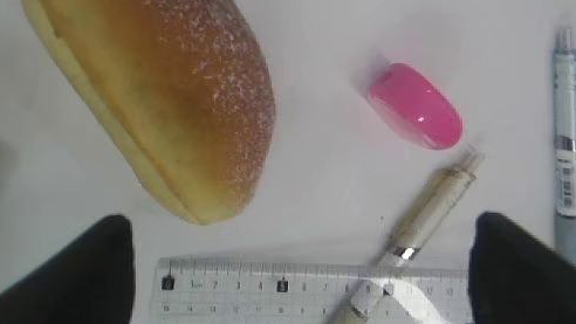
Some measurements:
In tool coordinates, the vertical delta from the gripper's pointing axis to the bread is 3 cm up.
In its own frame, the gripper should go toward the ruler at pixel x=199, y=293 by 4 cm left and 9 cm down.
The distance between the lens and the bread is 17 cm.
In the left-right direction, the bread is displaced from the claw by 5 cm left.
The distance between the lens and the ruler is 25 cm.
